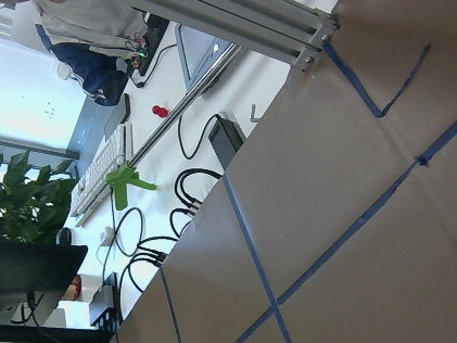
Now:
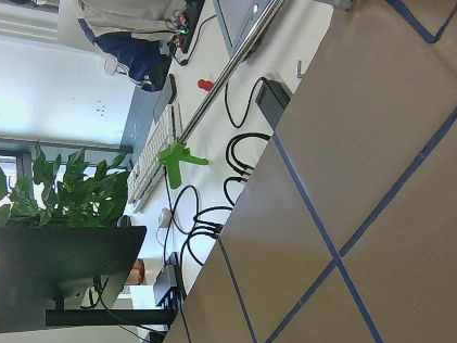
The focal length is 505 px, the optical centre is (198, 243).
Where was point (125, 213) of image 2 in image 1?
[66, 225]
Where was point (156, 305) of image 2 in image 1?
[91, 324]
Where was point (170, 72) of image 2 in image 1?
[126, 91]
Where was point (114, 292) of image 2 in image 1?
[47, 309]
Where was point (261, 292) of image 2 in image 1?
[198, 328]
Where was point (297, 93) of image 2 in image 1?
[251, 138]
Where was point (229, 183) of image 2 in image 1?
[176, 215]
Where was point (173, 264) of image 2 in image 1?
[111, 284]
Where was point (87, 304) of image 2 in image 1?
[18, 319]
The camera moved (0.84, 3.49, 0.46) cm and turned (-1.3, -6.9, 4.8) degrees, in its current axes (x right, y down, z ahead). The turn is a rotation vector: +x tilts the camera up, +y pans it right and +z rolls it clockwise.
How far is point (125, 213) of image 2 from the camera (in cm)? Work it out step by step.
In image 1: (66, 225)
Lens distortion: small
Corrected for the turn = (66, 225) rotated by (1.3, 6.9, -4.8) degrees = (128, 222)
Disparity in y = 222 − 213 = 9 px, too small to triangulate
Depth by eye ≈ 180.7 cm
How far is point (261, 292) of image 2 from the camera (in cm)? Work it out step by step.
In image 1: (198, 328)
Lens distortion: small
Corrected for the turn = (198, 328) rotated by (1.3, 6.9, -4.8) degrees = (266, 314)
Disparity in y = 314 − 292 = 22 px
Pixels from centre = 314 − 243 = 71 px
Depth = (focal length × move down − pixels from centre × move ahead) ÷ disparity = (505 × 3.49 − 71 × 0.46) ÷ 22 = (1762.45 − 32.66) ÷ 22 = 1729.79 ÷ 22 = 78.6 cm
